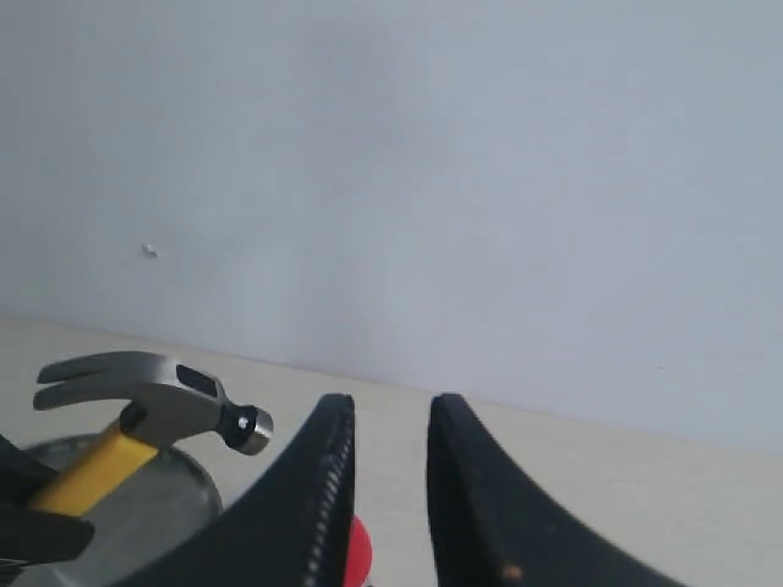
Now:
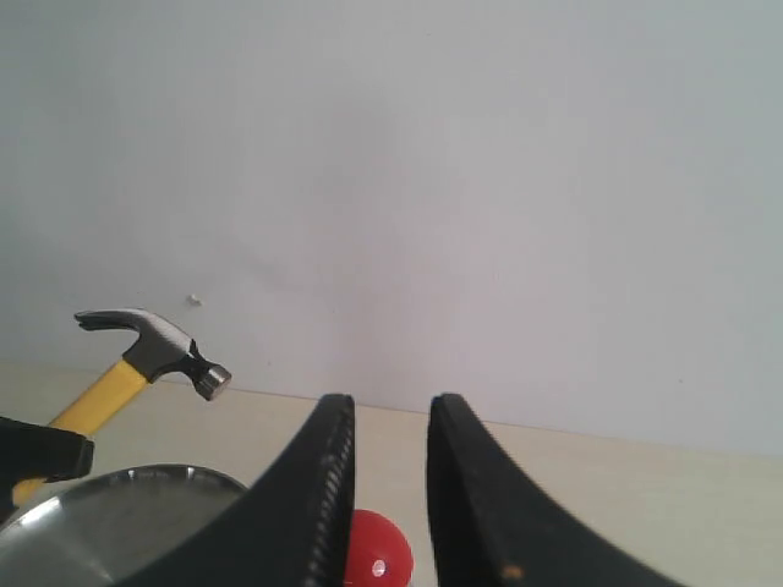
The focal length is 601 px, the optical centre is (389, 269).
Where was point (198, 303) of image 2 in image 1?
[154, 255]
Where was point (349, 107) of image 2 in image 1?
[330, 51]
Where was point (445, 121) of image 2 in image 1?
[438, 76]
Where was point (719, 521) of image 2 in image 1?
[692, 518]
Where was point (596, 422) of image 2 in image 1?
[572, 405]
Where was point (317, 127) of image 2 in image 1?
[294, 72]
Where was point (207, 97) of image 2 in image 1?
[170, 28]
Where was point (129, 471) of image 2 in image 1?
[74, 437]
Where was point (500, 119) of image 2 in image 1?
[499, 77]
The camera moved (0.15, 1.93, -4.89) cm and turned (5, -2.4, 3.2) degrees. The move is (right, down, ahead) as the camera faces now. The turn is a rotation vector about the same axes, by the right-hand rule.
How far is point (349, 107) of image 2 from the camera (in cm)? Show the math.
In image 1: (330, 51)
Lens distortion: small
Without the rotation = (330, 51) rotated by (-5, 2.4, -3.2) degrees = (346, 112)
Disparity in y = 112 - 107 = 5 px, too small to triangulate
Estimated depth ≈ 61.1 cm
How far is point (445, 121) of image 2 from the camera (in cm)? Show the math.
In image 1: (438, 76)
Lens distortion: small
Without the rotation = (438, 76) rotated by (-5, 2.4, -3.2) degrees = (453, 129)
Disparity in x = 453 - 445 = 8 px, too small to triangulate
Estimated depth ≈ 58.7 cm
